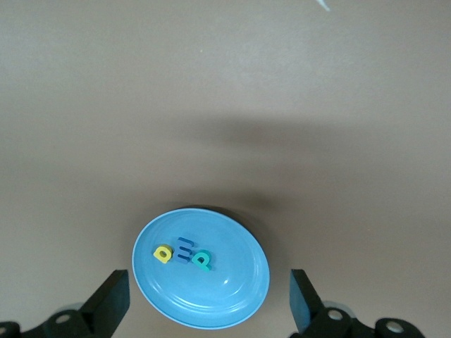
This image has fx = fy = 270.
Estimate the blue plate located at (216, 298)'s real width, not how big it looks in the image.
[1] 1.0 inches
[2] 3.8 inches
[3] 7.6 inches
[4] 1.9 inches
[3] 7.6 inches
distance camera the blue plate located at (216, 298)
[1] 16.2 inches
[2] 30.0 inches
[1] 16.2 inches
